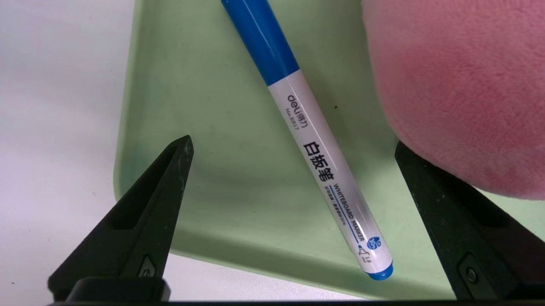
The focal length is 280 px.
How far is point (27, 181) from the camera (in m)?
0.138
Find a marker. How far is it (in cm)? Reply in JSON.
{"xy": [250, 13], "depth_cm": 10.3}
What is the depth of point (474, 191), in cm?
8.5
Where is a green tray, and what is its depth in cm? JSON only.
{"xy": [258, 226], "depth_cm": 14.1}
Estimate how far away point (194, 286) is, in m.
0.154
